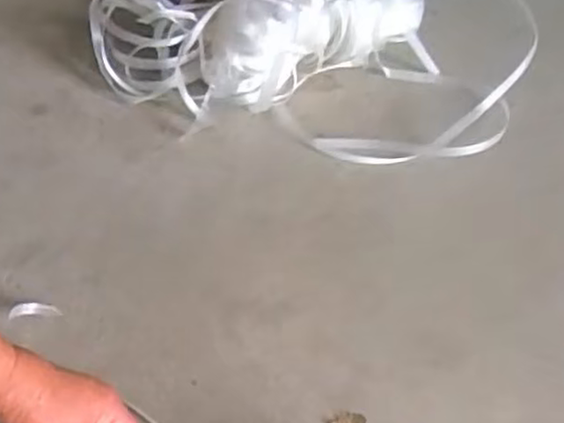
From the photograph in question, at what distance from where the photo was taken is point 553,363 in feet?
1.929

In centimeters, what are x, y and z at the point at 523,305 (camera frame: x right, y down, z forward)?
(20.9, 8.5, 63.0)

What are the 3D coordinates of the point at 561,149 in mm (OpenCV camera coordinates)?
(295, -62, 789)

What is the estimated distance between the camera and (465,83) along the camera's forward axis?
2.765 ft

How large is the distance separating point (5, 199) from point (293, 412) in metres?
0.347

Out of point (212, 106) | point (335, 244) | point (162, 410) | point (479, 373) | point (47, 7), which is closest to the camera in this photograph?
point (162, 410)

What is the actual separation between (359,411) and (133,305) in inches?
8.03

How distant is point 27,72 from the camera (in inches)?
30.69

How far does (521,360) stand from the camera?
58.7 cm

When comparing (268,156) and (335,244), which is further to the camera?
(268,156)

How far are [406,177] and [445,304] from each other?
15.3 centimetres

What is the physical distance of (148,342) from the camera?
54.7 cm

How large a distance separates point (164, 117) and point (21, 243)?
20.8 centimetres

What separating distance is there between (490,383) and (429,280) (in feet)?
0.359

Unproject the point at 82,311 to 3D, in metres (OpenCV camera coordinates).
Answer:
(-0.168, 0.084, 0.559)

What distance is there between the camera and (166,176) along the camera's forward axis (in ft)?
2.229

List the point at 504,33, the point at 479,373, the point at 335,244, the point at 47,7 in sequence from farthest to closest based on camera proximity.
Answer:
the point at 504,33, the point at 47,7, the point at 335,244, the point at 479,373

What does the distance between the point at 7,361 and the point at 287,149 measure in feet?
1.336

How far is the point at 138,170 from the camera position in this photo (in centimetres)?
68.5

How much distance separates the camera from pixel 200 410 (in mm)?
512

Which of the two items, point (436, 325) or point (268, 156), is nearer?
point (436, 325)

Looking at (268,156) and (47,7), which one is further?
(47,7)

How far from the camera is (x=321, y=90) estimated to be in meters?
0.801
